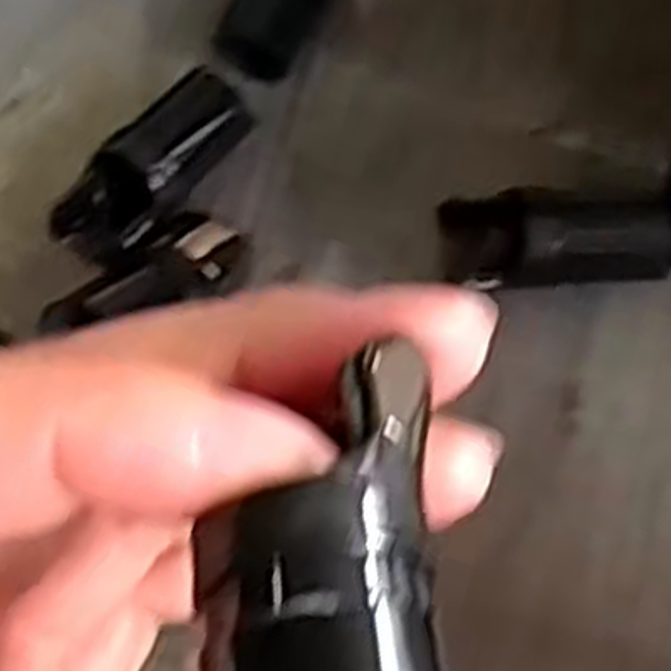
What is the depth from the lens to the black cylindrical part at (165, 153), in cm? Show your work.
Edges: (69, 246), (231, 85)
Actual size parallel to the image plane ≈ 5.5 cm
Size in pixels = √((231 - 69)² + (246 - 85)²) = 228 px
Focal length ≈ 1220 px
Distance = focal length · actual size / size in pixels = 1220 · 5.5 / 228 = 29.4 cm
